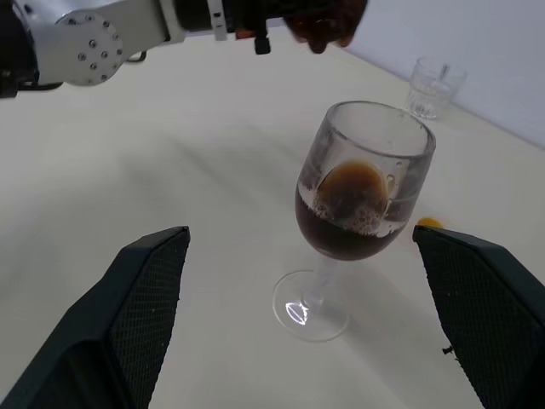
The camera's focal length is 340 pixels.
Seen from the camera, pixel 377,200 lies at a depth of 16.9 cm.
Given pixel 418,100 and pixel 134,257, the farther one from the lens is pixel 418,100.
Pixel 125,268 has a depth from the camera of 7.1 cm.
Depth-wise, of pixel 360,369 and pixel 428,259, the nearer is pixel 428,259.
The distance between the lens and pixel 413,135 is 18.5 cm.
